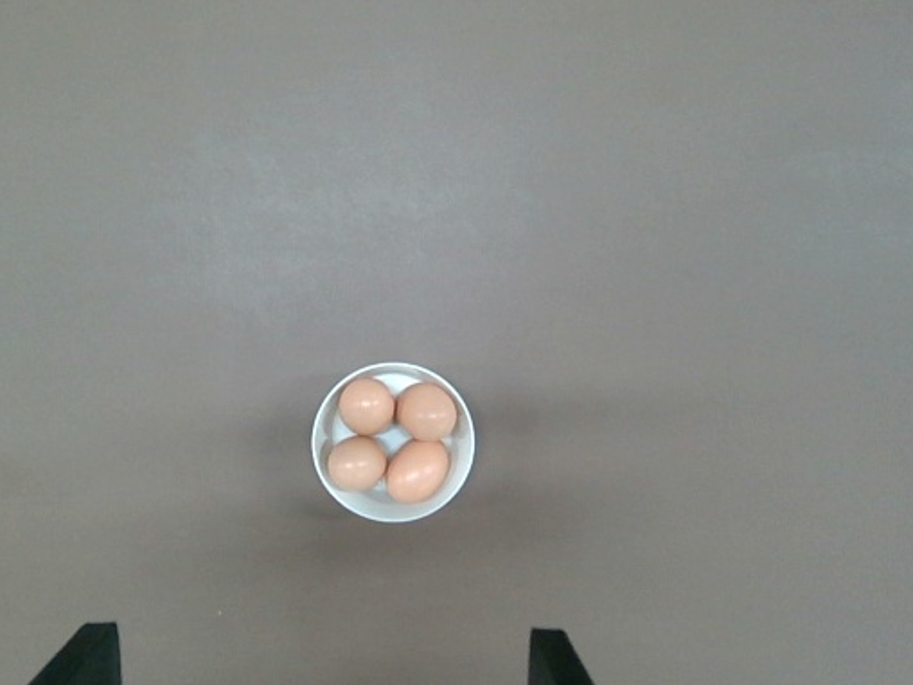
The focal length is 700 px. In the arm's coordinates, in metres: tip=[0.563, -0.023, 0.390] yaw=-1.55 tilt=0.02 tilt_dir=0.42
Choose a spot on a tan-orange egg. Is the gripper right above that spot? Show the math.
Tan-orange egg: at (358, 459)
Spot straight below the gripper: (360, 424)
Offset right in the image ≈ -0.002 m
Offset up in the image ≈ -0.027 m
Image right, in the arm's axes = (cos(yaw), sin(yaw)) = (cos(-1.55), sin(-1.55)) = (0.021, -1.000)
Image up, in the arm's axes = (-sin(yaw), cos(yaw)) = (1.000, 0.021)
Move = offset right · image right + offset up · image up = -0.002 · (0.021, -1.000) + (-0.027) · (1.000, 0.021) = (-0.027, 0.001) m
Target = tip + move = (0.563, -0.023) + (-0.027, 0.001) = (0.536, -0.022) m
Distance to move = √((-0.027)² + 0.001²) = 0.027 m
Lined up (within 0.02 m)? 0.027 ≥ 0.02, so no
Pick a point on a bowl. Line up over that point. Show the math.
Bowl: at (374, 504)
Spot straight below the gripper: (360, 424)
Offset right in the image ≈ 0.010 m
Offset up in the image ≈ -0.064 m
Image right, in the arm's axes = (cos(yaw), sin(yaw)) = (cos(-1.55), sin(-1.55)) = (0.021, -1.000)
Image up, in the arm's axes = (-sin(yaw), cos(yaw)) = (1.000, 0.021)
Move = offset right · image right + offset up · image up = 0.010 · (0.021, -1.000) + (-0.064) · (1.000, 0.021) = (-0.064, -0.011) m
Target = tip + move = (0.563, -0.023) + (-0.064, -0.011) = (0.499, -0.034) m
Distance to move = √((-0.064)² + (-0.011)²) = 0.065 m
Lined up to begin with (within 0.02 m)? 0.065 ≥ 0.02, so no
